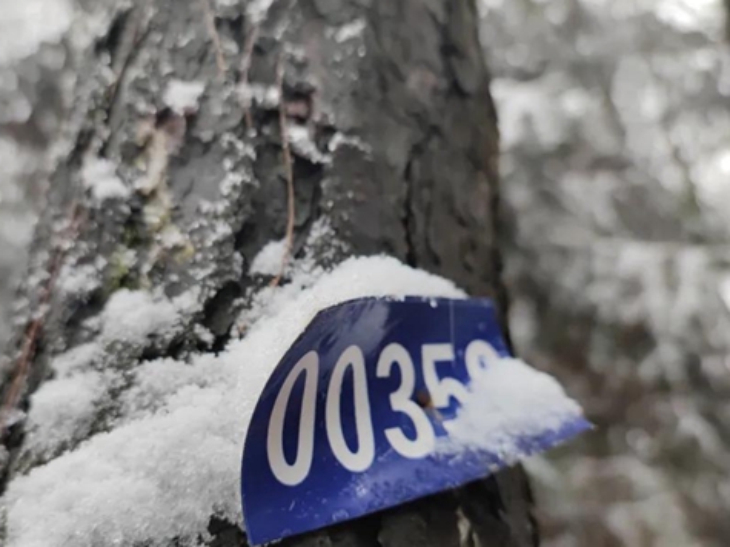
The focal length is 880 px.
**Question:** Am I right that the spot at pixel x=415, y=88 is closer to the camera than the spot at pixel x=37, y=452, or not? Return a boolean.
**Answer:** false

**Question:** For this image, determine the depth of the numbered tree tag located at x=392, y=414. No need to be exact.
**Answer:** 21 cm

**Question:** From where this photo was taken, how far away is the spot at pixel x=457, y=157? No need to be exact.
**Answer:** 27 cm

